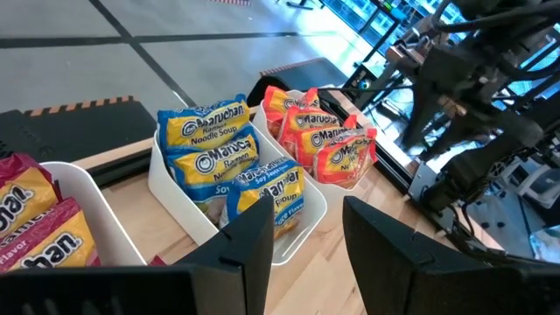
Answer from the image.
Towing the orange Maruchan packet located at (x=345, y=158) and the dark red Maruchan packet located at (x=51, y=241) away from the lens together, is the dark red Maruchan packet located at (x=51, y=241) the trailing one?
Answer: yes
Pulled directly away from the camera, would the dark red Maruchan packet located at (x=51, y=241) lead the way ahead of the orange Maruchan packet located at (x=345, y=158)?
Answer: no
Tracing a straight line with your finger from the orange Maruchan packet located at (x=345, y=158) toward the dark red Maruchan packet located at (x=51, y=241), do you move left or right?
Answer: left
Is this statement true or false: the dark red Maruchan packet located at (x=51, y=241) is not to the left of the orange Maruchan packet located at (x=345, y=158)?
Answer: false
